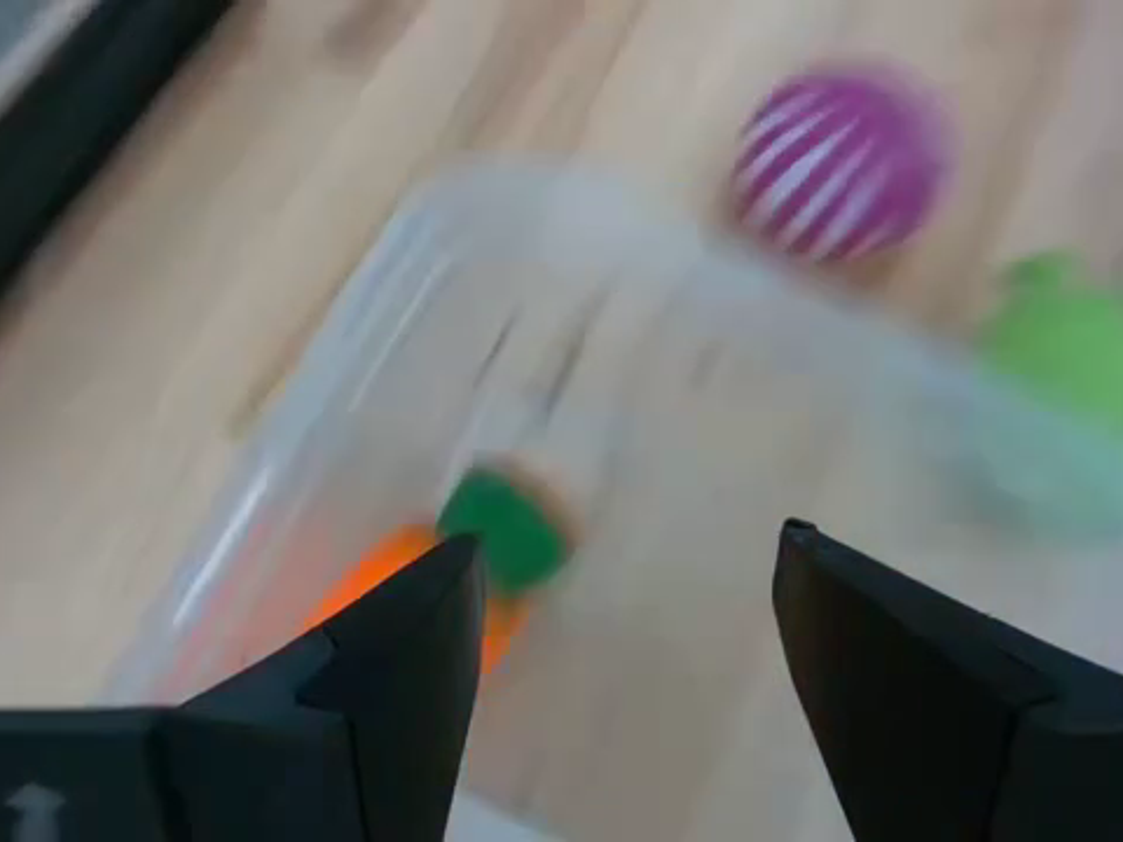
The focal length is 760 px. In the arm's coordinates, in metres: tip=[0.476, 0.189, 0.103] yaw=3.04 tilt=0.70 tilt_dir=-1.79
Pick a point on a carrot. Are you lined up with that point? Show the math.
Carrot: at (511, 527)
Where the gripper would land if lowered straight down: (559, 622)
Gap right in the picture ≈ -0.014 m
Gap up in the picture ≈ 0.017 m
Picture right, in the arm's axes = (cos(yaw), sin(yaw)) = (cos(3.04), sin(3.04)) = (-0.995, 0.101)
Picture up, in the arm's axes = (-sin(yaw), cos(yaw)) = (-0.101, -0.995)
Move = gap right × picture right + gap up × picture up = -0.014 × (-0.995, 0.101) + 0.017 × (-0.101, -0.995) = (0.012, -0.018) m
Goal = tip + move = (0.476, 0.189) + (0.012, -0.018) = (0.488, 0.171) m
Distance to move = √(0.012² + (-0.018)²) = 0.022 m
Lined up (within 0.02 m)? 0.022 ≥ 0.02, so no
